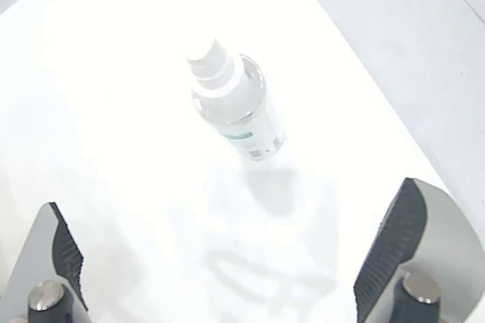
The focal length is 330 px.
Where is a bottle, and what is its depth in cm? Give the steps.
Position in the image: (231, 99)
Opposite edges: (199, 114), (266, 90)
Apparent size = sqrt((266 - 199)^2 + (114 - 90)^2) = 71 px
True size ≈ 3.6 cm
Depth = focal length * true size / apparent size = 330 * 3.6 / 71 = 16.7 cm
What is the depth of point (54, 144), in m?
0.307
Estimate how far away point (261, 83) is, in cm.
16.0
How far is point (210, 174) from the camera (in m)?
0.263
